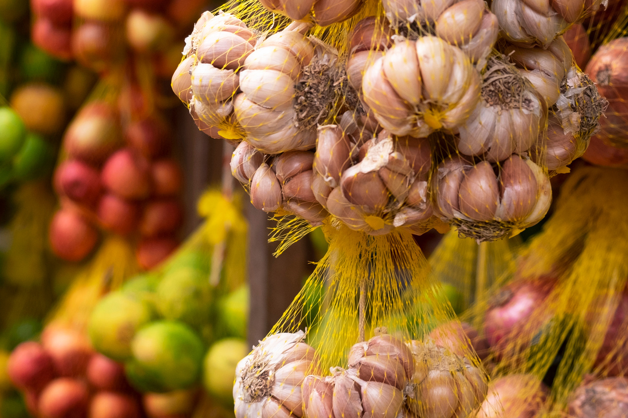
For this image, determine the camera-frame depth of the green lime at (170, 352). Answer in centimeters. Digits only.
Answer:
106.1
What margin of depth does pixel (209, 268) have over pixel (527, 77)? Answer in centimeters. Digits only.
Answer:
52.6
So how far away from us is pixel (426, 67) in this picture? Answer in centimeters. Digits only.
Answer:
59.7
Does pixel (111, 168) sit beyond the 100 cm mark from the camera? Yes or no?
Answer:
yes
